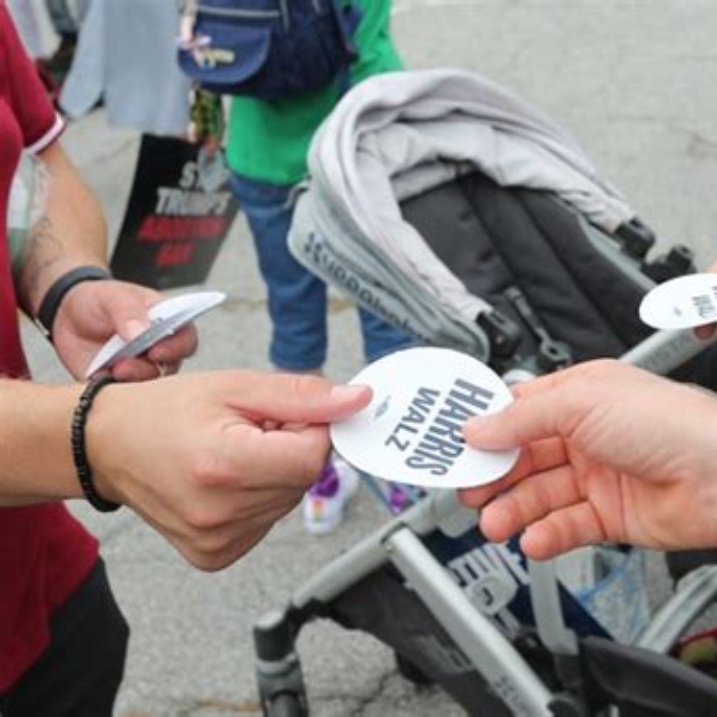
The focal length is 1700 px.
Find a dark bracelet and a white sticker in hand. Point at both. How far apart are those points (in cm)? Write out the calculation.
Dark bracelet: at (82, 444), depth: about 92.9 cm
White sticker in hand: at (425, 421), depth: about 98.6 cm
Gap across the image: about 18.6 cm
Depth gap = 98.6 - 92.9 = 5.7 cm
Straight-line distance = sqrt(gap across the image^2 + depth gap^2) = sqrt(18.6^2 + 5.7^2) = 19.5 cm
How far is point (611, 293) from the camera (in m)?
1.389
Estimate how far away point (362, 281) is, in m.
1.293
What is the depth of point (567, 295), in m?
1.396
